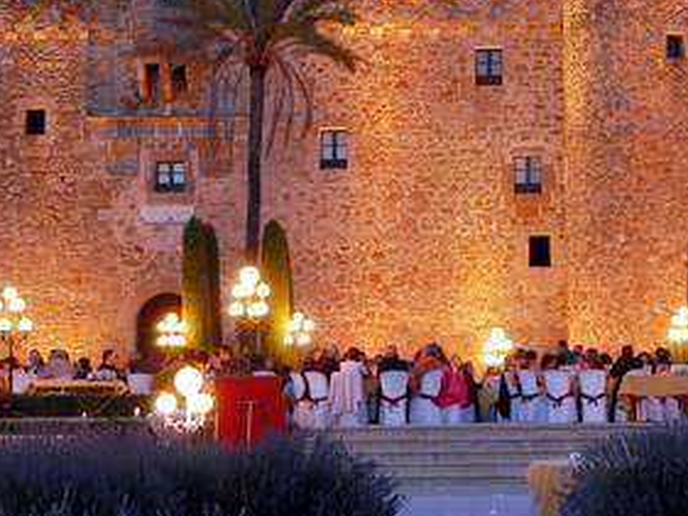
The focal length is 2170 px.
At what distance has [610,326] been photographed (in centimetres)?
3185

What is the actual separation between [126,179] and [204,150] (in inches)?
54.1

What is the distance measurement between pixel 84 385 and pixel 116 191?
900 centimetres

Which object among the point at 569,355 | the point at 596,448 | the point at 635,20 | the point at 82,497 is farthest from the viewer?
the point at 635,20

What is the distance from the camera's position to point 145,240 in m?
35.5

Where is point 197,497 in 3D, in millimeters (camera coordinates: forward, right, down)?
(12806, -856, 1403)

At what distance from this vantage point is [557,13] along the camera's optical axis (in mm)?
34371

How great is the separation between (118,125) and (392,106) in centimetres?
456

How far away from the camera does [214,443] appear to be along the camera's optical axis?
45.4ft

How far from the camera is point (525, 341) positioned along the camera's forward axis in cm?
3378

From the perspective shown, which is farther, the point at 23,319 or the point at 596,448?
the point at 23,319

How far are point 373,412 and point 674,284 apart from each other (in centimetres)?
764

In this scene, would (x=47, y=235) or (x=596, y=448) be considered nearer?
(x=596, y=448)

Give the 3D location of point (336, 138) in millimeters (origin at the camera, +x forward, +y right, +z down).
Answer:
(35036, -117, -1932)

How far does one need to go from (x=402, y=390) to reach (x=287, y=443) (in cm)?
1161

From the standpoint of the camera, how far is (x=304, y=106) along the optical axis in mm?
35096

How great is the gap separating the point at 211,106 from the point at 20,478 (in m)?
23.8

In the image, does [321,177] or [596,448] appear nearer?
[596,448]

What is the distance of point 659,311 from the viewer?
31.7m

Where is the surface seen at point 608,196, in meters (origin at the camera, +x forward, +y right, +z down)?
(32.08, 3.92, -0.91)

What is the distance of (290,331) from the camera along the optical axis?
3255 centimetres

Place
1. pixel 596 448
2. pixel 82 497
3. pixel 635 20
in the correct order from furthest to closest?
pixel 635 20, pixel 596 448, pixel 82 497

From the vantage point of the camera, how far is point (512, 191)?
34.3m
